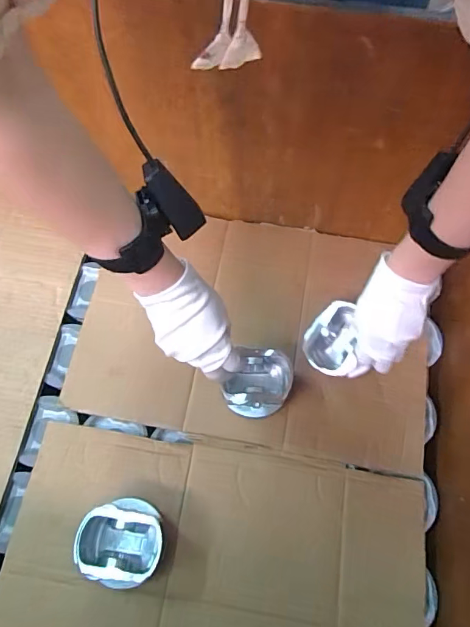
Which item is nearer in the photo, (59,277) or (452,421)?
(452,421)

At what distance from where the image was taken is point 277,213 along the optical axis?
2.295ft

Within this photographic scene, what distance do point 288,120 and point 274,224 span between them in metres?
0.21

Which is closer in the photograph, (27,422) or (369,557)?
(369,557)

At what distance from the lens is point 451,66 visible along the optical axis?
424 millimetres

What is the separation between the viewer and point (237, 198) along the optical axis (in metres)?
0.69

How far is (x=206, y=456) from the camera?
1.924 ft

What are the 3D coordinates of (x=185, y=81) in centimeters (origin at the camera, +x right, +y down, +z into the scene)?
(-5.7, -26.5, 51.2)

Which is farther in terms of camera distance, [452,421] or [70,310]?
[70,310]

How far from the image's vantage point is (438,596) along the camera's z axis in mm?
513

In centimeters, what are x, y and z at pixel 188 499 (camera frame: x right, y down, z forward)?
(-5.9, 23.4, 56.4)

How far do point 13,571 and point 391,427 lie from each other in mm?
488

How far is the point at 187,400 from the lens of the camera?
61.5cm

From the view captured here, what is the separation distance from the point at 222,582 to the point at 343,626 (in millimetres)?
143

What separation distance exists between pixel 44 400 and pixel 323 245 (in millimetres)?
470

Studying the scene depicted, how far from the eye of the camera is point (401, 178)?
1.877ft

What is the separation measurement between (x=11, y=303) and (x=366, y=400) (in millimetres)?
536

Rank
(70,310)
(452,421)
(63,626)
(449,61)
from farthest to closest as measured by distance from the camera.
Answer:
(70,310), (452,421), (63,626), (449,61)

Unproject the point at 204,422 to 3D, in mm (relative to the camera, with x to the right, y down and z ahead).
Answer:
(-41, 146, 604)

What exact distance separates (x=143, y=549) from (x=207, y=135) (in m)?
0.51

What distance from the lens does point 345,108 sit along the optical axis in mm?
505

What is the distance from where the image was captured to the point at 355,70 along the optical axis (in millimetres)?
465

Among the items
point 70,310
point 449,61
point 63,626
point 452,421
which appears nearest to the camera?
point 449,61
